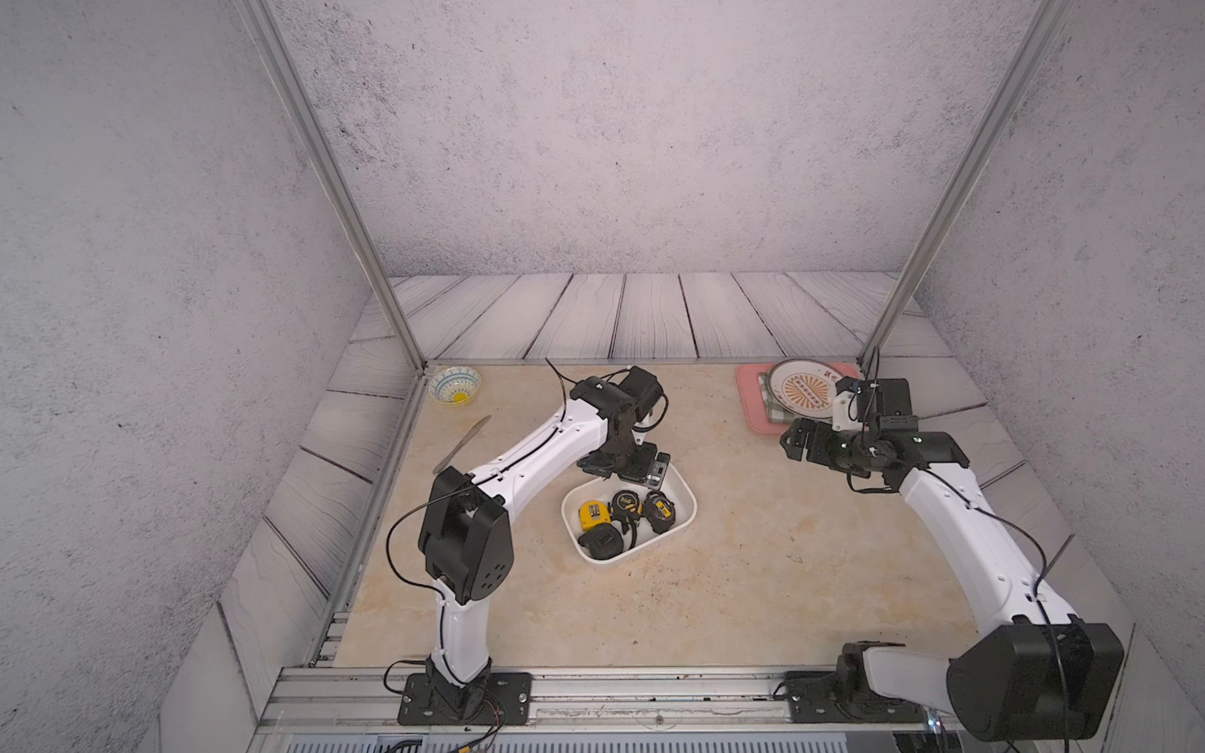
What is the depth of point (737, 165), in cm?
90.4
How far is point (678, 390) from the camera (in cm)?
118.3
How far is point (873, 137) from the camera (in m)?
0.86
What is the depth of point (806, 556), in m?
0.90
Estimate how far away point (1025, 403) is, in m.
0.80
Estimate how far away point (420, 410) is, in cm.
116.0
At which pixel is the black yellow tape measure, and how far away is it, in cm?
(659, 512), 91.8 cm
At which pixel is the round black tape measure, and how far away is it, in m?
(626, 506), 0.930 m
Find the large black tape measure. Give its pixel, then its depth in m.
(604, 541), 0.879 m
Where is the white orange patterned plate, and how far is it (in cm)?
(801, 387), 116.2 cm
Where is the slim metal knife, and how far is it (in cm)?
(482, 421), 113.5 cm
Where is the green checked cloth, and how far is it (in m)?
(775, 414), 1.106 m
